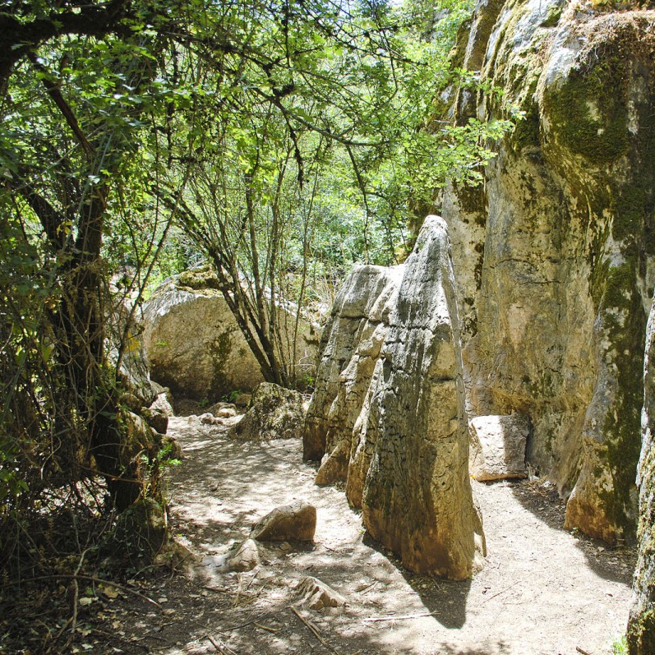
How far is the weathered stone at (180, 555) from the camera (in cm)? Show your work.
Endpoints: (159, 552), (195, 571)
Physical span ≈ 29.8 cm
Span in pixels = √((195 - 159)² + (571 - 552)²) = 41 px
Focal length ≈ 620 px
Distance = focal length × physical span / span in pixels = 620 × 29.8 / 41 = 450.6 cm
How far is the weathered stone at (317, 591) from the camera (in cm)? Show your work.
Endpoints: (296, 594), (340, 594)
Physical span ≈ 29.4 cm
Span in pixels = 340 - 296 = 44 px
Distance = focal length × physical span / span in pixels = 620 × 29.4 / 44 = 414.3 cm
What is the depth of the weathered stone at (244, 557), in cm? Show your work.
Endpoints: (226, 569), (255, 542)
Physical span ≈ 30.4 cm
Span in pixels = √((255 - 226)² + (569 - 542)²) = 40 px
Distance = focal length × physical span / span in pixels = 620 × 30.4 / 40 = 471.2 cm
